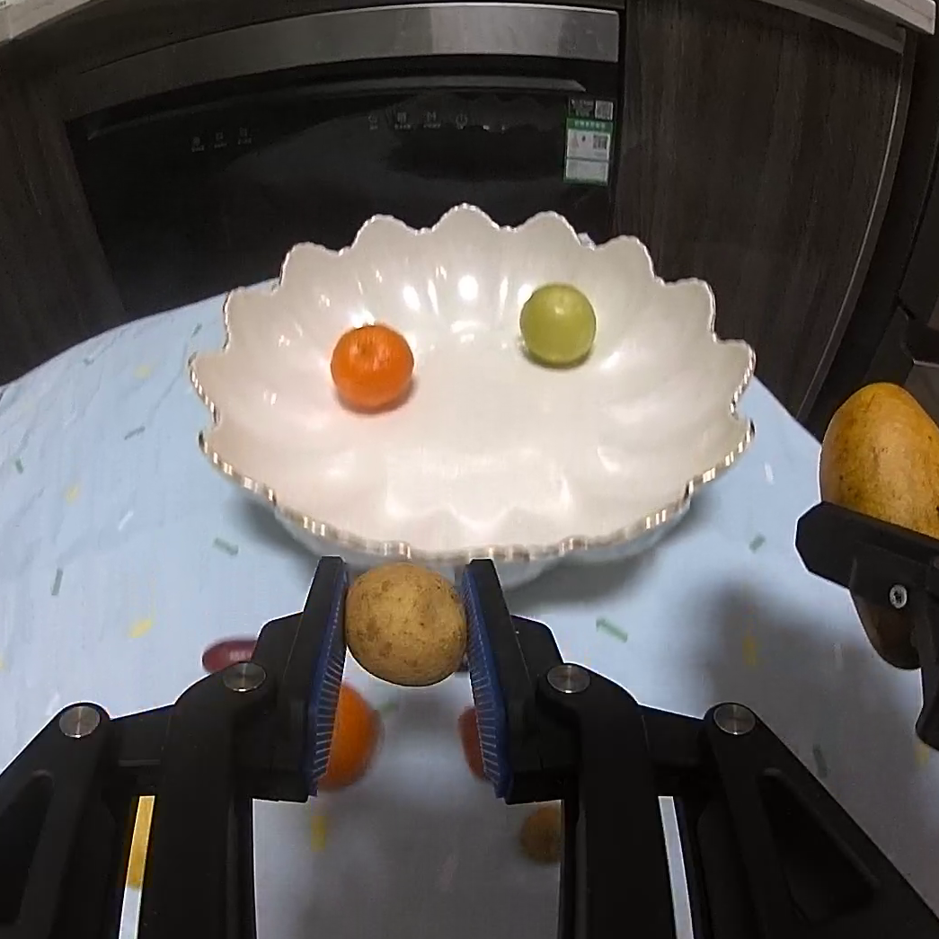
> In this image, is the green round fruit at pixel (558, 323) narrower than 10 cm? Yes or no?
Yes
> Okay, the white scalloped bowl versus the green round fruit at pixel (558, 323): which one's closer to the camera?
white scalloped bowl
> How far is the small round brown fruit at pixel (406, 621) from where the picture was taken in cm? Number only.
10.2
